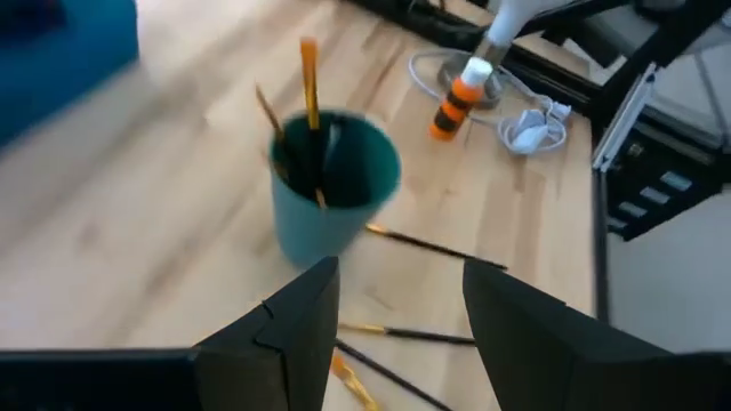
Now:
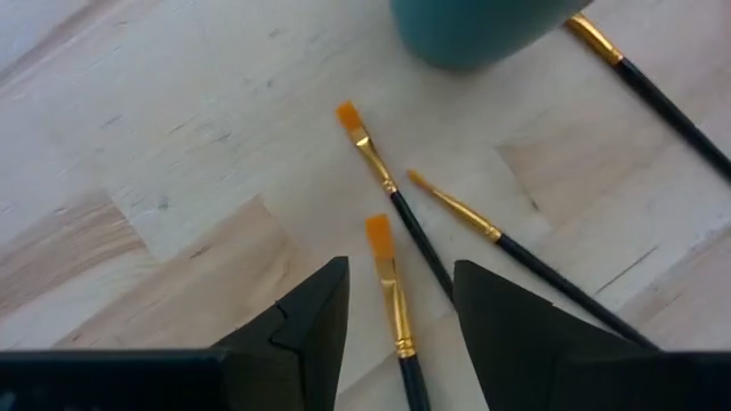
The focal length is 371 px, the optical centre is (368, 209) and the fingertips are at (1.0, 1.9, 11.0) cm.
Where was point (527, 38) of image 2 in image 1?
[347, 238]
